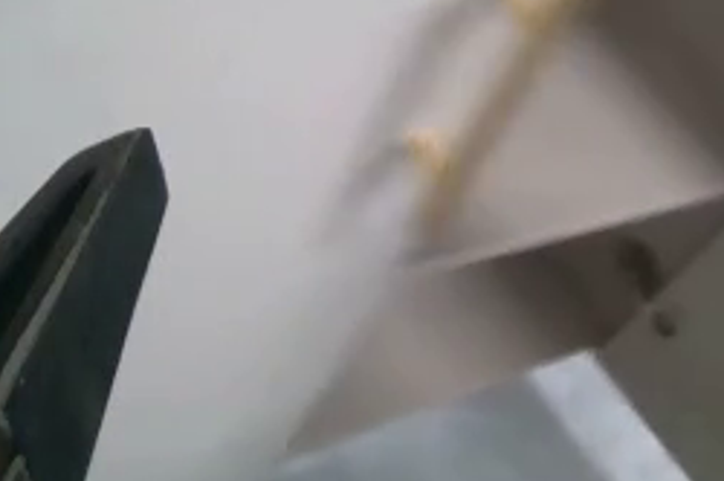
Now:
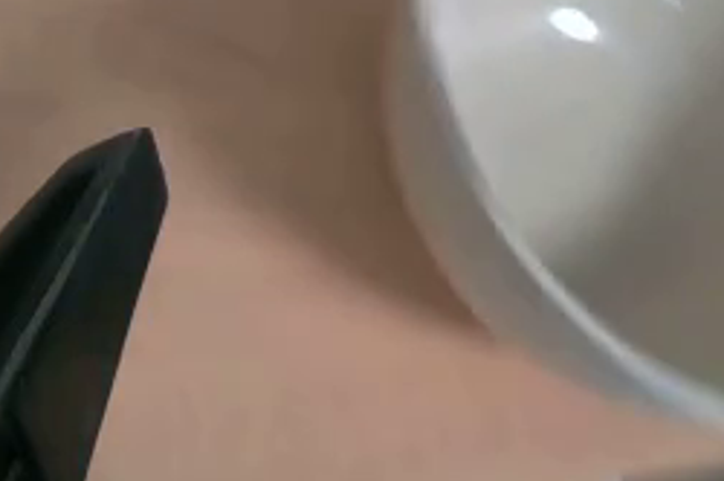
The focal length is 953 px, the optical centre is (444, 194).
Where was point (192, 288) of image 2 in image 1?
out of view
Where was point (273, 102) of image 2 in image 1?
out of view
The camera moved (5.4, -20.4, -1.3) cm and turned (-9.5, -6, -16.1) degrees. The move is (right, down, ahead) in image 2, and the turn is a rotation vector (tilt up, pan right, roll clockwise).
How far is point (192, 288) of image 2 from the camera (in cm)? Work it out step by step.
Match in image 1: out of view, so can't triangulate
Depth ≈ 18.4 cm
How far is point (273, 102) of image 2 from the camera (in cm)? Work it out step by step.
Match in image 1: out of view, so can't triangulate
Depth ≈ 20.8 cm
